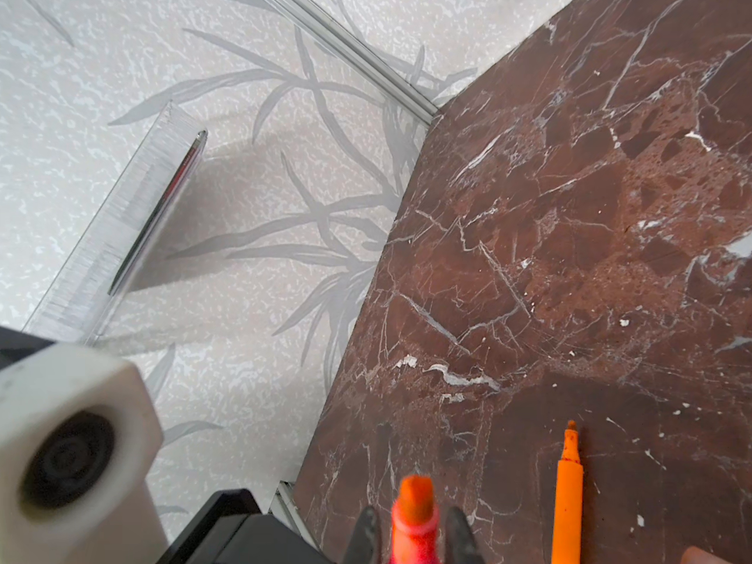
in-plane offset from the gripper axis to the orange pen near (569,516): 4.0 in to the right, then 5.0 in down.
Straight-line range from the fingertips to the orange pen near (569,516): 7.3 in.
